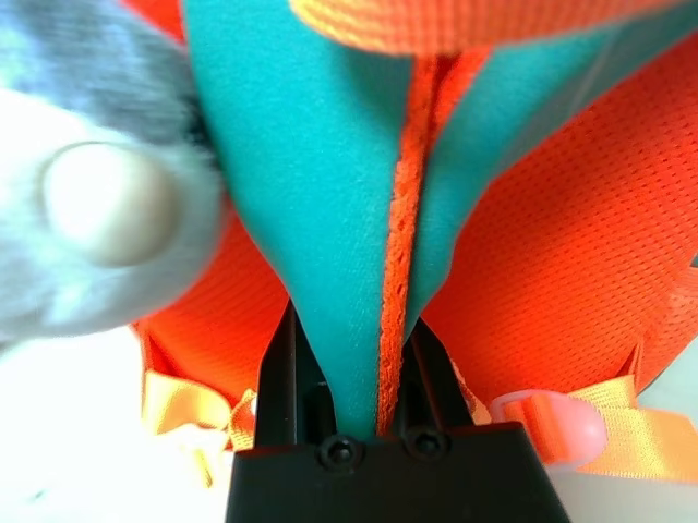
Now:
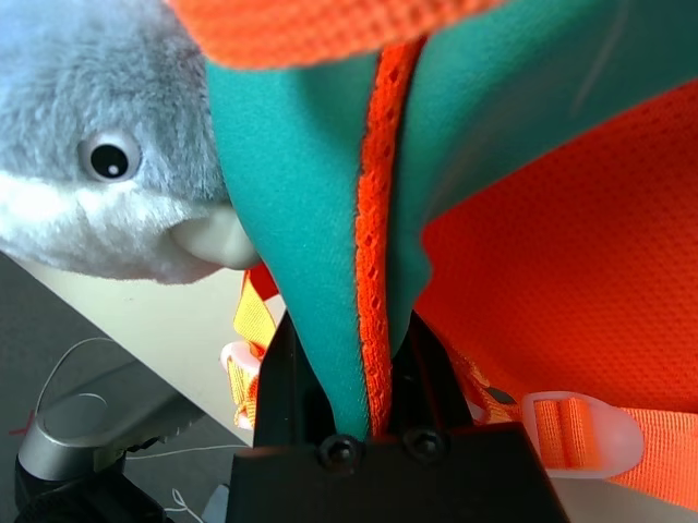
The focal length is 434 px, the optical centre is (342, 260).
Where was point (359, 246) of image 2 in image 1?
moved
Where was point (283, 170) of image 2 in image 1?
moved
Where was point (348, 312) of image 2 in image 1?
moved
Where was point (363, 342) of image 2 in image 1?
moved
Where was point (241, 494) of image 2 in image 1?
on the gripper
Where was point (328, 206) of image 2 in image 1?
moved
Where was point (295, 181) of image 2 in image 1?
moved
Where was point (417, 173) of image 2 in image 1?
moved
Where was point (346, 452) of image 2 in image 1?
on the gripper
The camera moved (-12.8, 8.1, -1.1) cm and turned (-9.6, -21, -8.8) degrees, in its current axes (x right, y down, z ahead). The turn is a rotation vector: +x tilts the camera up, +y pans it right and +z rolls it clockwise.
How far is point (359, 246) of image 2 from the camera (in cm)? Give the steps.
Same point in image 1: it moved, so can't triangulate
Depth by eye ~ 7.0 cm
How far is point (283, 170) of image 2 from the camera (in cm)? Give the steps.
Same point in image 1: it moved, so can't triangulate
Depth by eye ~ 6.7 cm
